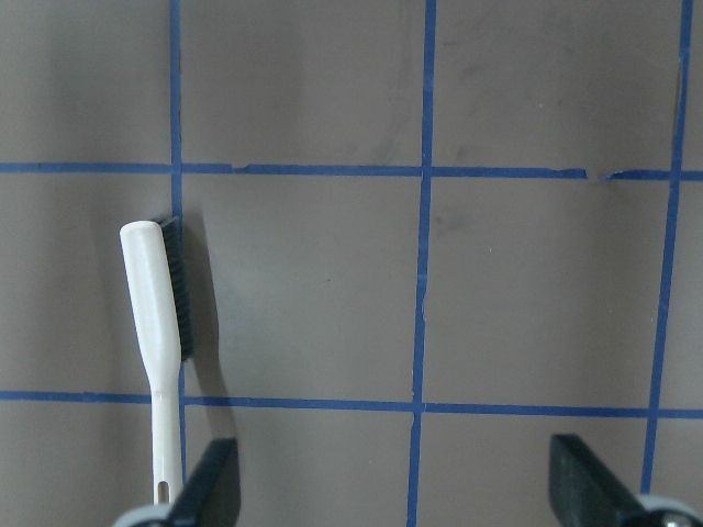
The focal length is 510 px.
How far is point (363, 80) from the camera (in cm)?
48.1
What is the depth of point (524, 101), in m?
0.48
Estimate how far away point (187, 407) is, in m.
0.52
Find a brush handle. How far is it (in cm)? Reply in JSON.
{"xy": [165, 401], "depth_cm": 46.1}
